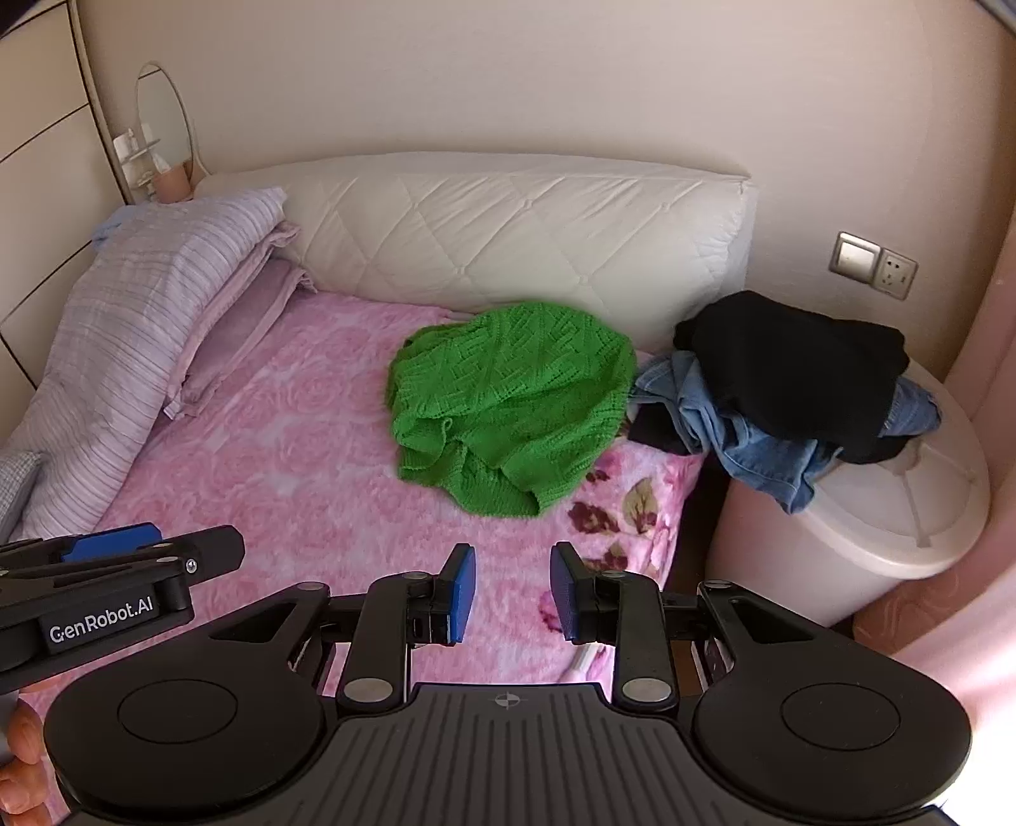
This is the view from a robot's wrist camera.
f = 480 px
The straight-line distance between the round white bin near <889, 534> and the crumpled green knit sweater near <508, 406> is 56.7 centimetres.
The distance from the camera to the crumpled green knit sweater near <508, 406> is 67.2 centimetres.
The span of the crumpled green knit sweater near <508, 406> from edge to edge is 33.5 centimetres.
